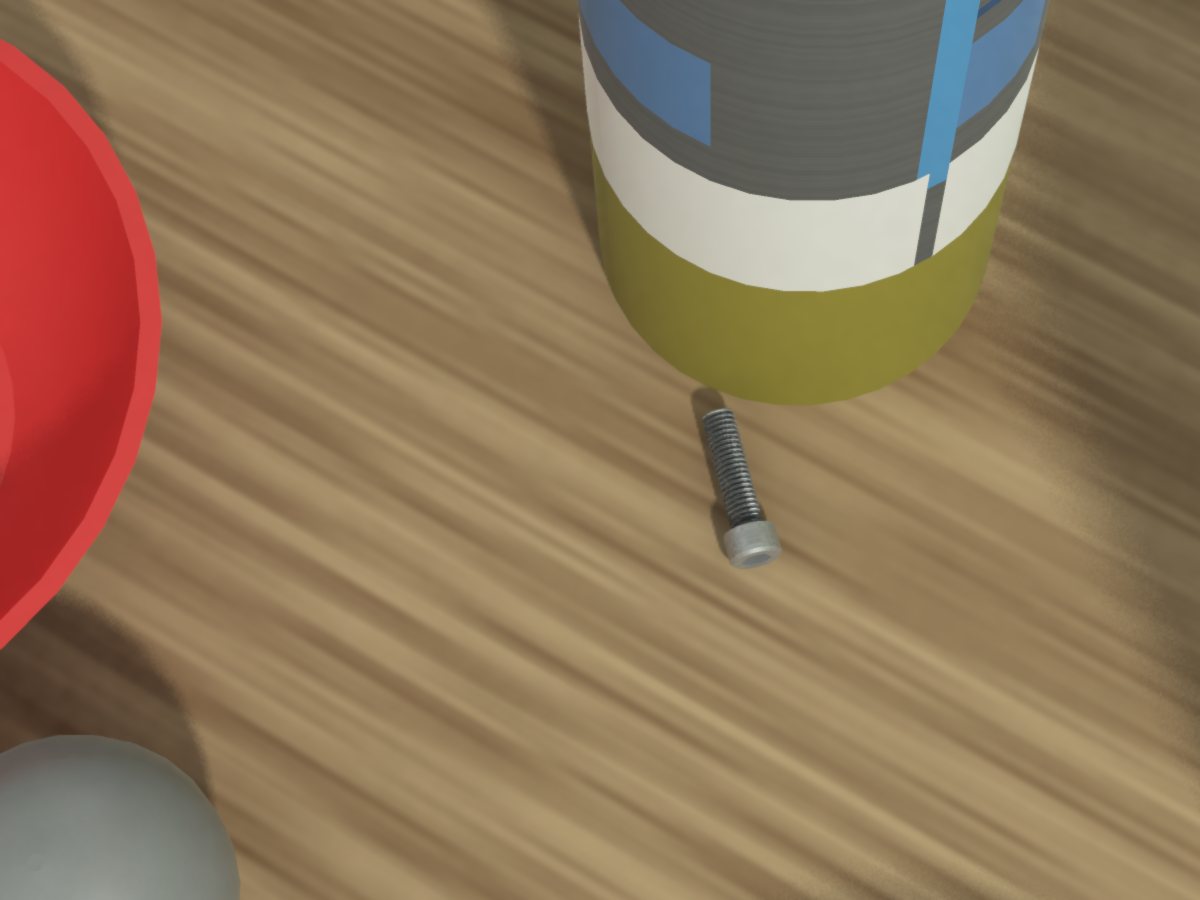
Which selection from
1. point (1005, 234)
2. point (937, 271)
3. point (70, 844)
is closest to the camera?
point (70, 844)

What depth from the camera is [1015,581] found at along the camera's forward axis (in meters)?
0.366

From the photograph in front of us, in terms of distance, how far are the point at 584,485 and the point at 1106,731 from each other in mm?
83

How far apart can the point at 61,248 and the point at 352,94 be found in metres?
0.055

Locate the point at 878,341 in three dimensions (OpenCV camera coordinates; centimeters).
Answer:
(4.0, -1.5, 36.1)

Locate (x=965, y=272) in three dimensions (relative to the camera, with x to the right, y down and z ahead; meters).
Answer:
(0.052, -0.025, 0.360)

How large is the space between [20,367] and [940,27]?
0.530 feet

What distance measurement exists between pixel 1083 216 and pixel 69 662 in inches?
6.54

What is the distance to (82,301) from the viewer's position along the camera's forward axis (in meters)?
0.370

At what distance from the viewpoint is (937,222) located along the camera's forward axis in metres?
0.332

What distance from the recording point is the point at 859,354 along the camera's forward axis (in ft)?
1.190

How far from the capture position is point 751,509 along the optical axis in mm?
366

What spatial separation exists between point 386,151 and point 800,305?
0.276ft

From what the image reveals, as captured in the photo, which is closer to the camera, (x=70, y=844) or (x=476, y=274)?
(x=70, y=844)

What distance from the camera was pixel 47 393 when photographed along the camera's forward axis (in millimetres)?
374

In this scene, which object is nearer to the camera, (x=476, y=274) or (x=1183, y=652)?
(x=1183, y=652)

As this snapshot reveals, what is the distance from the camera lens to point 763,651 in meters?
0.364

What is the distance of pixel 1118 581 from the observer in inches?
14.38

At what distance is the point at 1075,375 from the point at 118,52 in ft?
0.523

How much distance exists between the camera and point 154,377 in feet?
1.138

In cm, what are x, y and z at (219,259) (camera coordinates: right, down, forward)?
(-5.9, -2.9, 39.0)

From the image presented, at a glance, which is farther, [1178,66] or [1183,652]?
[1178,66]

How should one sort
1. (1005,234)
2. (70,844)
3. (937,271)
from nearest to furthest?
(70,844) → (937,271) → (1005,234)
